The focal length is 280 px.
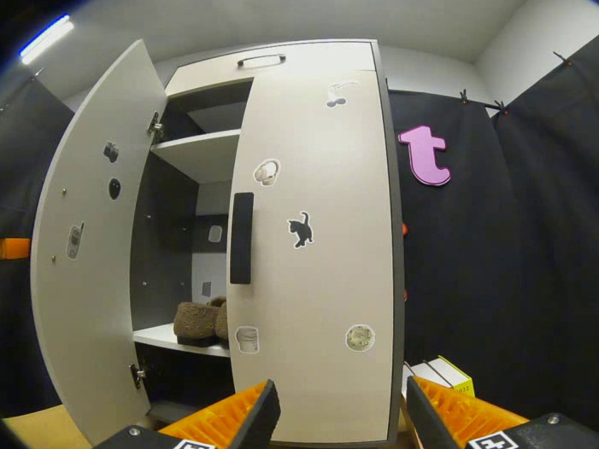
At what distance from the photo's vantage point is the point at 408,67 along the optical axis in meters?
1.611

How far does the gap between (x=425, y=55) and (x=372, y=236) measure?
2.211 metres

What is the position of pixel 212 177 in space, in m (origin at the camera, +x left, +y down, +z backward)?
(0.251, -0.156, -0.747)

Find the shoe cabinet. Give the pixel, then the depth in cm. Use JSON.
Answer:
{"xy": [301, 76], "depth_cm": 48.8}

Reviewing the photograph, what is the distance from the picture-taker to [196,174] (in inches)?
28.34

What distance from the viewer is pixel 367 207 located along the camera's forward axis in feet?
1.288

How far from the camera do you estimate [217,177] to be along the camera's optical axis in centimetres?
75.9

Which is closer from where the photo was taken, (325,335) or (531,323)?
(325,335)

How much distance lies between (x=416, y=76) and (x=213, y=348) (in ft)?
6.901

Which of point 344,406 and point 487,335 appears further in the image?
point 487,335

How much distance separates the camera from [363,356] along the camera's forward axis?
1.123ft

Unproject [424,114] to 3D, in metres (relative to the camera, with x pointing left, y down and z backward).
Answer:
(-0.482, -0.523, -0.947)

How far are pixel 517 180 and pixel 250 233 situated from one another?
96.8 centimetres

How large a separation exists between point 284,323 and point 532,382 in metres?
0.873

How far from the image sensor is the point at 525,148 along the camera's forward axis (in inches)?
28.85

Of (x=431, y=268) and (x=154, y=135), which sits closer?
(x=154, y=135)

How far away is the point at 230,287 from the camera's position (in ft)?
1.276

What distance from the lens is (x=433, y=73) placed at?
156.7 centimetres
